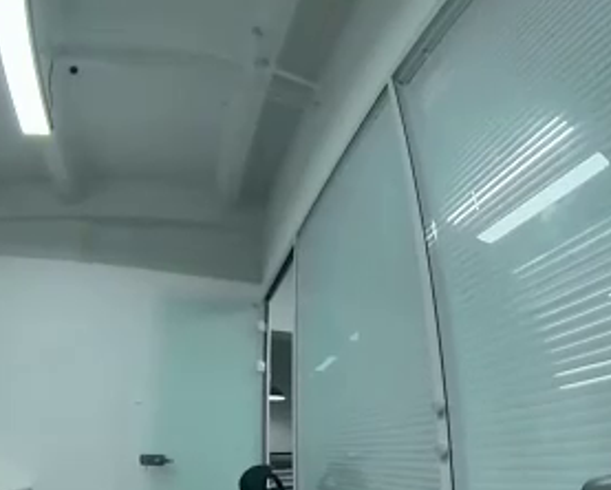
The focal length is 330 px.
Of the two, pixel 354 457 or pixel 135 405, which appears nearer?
pixel 354 457

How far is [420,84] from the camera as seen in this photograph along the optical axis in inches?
37.70

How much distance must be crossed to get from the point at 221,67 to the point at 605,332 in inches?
93.12

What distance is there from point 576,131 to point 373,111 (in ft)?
2.859

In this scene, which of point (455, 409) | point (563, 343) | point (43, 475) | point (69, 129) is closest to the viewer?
point (563, 343)

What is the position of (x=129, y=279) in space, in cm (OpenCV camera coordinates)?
(-124.8, 18.3, 227.5)

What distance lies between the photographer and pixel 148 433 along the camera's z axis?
67.83 inches

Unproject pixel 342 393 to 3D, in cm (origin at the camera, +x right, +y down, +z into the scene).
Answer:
(11.6, 46.3, 96.7)

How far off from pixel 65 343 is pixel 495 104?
2463mm

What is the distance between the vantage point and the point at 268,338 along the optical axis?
2317 mm

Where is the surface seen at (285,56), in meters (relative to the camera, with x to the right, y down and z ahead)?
(-0.133, -1.178, 2.105)

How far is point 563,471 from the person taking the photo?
0.290 metres

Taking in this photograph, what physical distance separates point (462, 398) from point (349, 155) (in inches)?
42.42

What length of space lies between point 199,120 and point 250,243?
0.990 meters

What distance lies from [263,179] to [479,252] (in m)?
2.447

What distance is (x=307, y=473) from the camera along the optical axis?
3.561 ft

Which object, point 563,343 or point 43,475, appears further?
point 43,475

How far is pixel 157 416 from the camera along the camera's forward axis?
179.9 centimetres

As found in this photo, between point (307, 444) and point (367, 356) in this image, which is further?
point (307, 444)

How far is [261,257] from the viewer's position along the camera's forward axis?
106.75 inches

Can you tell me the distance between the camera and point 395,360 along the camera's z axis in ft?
2.455

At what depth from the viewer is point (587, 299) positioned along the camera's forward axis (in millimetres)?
359

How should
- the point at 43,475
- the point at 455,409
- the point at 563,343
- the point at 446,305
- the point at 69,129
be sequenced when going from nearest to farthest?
the point at 563,343 < the point at 455,409 < the point at 446,305 < the point at 43,475 < the point at 69,129
